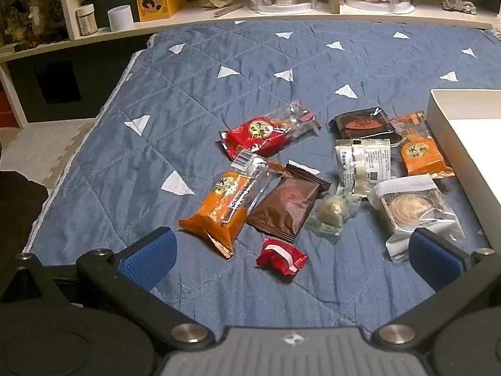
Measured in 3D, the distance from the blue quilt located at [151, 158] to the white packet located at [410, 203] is 30.5 cm.
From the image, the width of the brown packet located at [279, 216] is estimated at 4.8 cm.
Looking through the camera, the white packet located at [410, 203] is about 34.2 cm away.
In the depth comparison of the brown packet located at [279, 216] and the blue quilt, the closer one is the brown packet.
